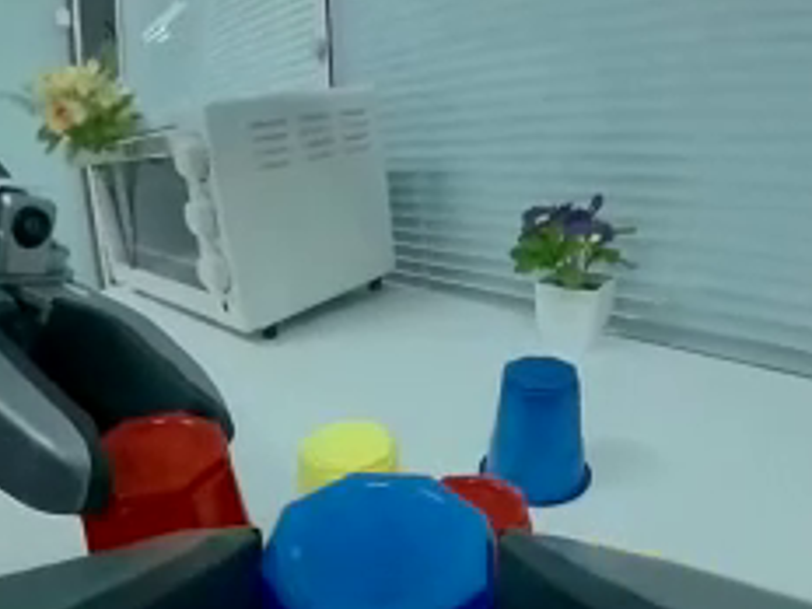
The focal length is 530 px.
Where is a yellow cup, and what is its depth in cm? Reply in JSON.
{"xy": [355, 446], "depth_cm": 24.7}
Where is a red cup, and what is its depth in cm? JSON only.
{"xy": [169, 467], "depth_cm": 14.3}
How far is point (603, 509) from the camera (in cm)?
29.0
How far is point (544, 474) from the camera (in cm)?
29.6
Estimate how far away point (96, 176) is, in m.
0.721
